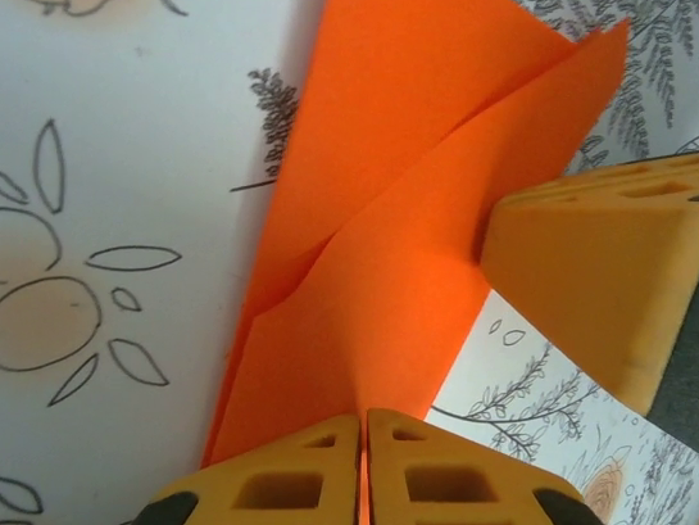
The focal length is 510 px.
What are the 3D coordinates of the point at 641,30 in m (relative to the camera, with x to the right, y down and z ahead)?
(0.075, -0.059, 0.126)

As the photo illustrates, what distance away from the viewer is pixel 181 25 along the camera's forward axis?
0.199 ft

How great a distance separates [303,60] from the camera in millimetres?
72

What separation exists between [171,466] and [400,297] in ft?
0.15

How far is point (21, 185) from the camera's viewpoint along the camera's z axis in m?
0.06

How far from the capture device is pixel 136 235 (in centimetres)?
6.4

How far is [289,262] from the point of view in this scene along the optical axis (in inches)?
2.99

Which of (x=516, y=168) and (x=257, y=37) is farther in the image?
(x=516, y=168)

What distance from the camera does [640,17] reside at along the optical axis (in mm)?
124

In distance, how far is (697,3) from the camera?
140 millimetres

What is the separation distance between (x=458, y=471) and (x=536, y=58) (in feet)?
0.26

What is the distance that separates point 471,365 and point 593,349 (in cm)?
3.6

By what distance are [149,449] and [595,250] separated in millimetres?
75

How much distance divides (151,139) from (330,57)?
0.03 metres

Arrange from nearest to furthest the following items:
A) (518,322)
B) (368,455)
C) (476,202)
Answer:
(368,455), (476,202), (518,322)

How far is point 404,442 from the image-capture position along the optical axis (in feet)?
0.26

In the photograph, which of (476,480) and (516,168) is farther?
(516,168)

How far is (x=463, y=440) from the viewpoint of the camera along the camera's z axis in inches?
3.07

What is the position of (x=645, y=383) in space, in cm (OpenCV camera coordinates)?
(4.6, 1.9, 7.8)

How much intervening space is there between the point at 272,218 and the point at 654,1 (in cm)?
12.0

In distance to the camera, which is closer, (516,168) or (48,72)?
(48,72)

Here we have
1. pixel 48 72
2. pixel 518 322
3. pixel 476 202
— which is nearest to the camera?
pixel 48 72

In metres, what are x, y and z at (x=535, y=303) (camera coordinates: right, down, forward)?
(0.034, 0.007, 0.092)
